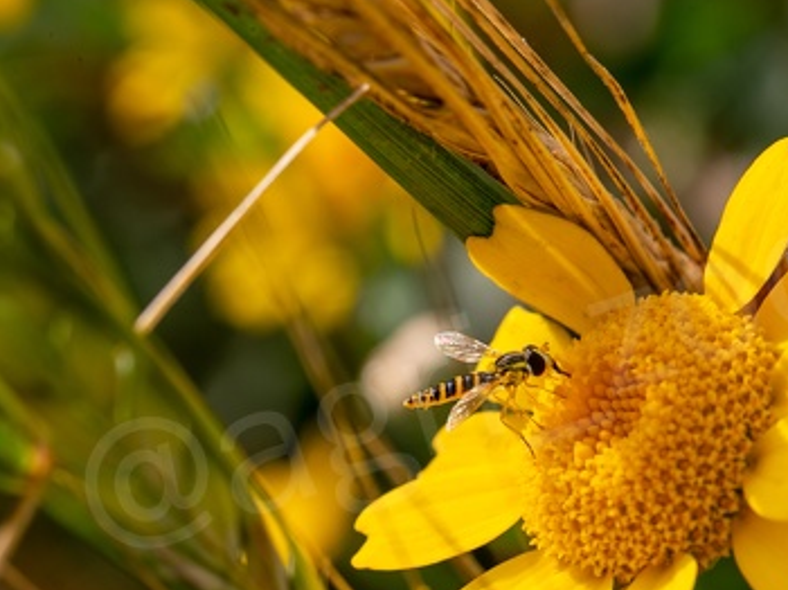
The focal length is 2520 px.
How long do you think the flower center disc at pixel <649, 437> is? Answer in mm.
18 mm

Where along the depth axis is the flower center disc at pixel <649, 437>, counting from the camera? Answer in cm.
15.2 cm

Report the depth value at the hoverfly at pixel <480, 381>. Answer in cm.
16.2 cm

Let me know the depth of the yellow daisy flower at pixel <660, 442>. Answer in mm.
152 mm

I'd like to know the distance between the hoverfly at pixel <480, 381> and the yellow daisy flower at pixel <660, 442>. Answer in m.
0.015 m

